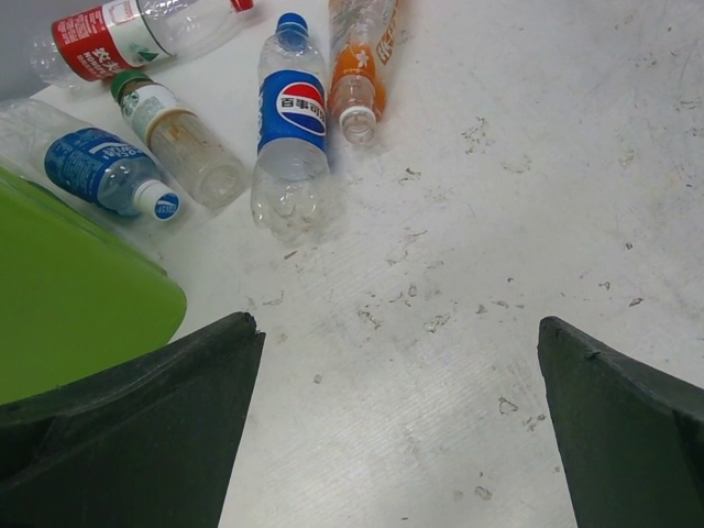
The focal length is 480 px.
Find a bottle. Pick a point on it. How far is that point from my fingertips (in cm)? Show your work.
Where the fingertips would meet: at (395, 324), depth: about 14.9 cm
Bottle: at (92, 164), depth: about 39.6 cm
Forward = object depth - fingertip depth = 39.6 - 14.9 = 24.7 cm
Right of the fingertips: about -26.3 cm
Down from the fingertips: about -10.6 cm
Total distance = sqrt(forward^2 + right^2 + down^2) = sqrt(24.7^2 + (-26.3)^2 + (-10.6)^2) = 37.6 cm
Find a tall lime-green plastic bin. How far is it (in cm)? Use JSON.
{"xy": [63, 303], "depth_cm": 29.3}
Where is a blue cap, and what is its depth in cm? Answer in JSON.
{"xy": [293, 26], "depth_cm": 45.6}
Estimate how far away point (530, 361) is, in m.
0.345
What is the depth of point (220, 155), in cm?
40.3
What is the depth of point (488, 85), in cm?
43.6
